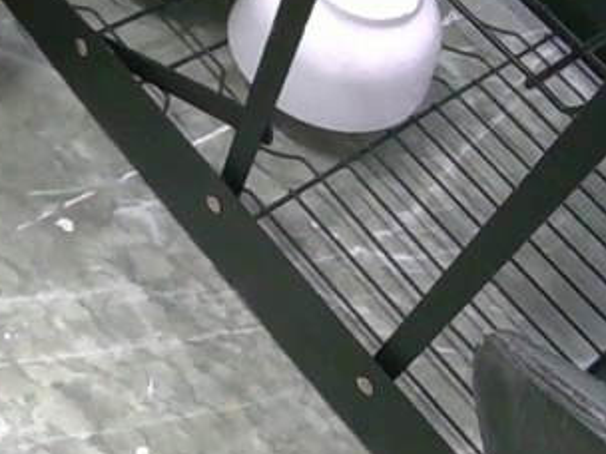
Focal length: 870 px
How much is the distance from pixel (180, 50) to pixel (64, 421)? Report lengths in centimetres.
roughly 21.4 cm
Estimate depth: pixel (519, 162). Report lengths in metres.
The depth is 0.494 m.
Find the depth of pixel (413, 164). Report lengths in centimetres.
Its depth is about 47.2 cm.
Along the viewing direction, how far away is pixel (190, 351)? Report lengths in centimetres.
Roughly 37.8 cm.
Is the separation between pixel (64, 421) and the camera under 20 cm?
no
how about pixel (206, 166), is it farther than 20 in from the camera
no
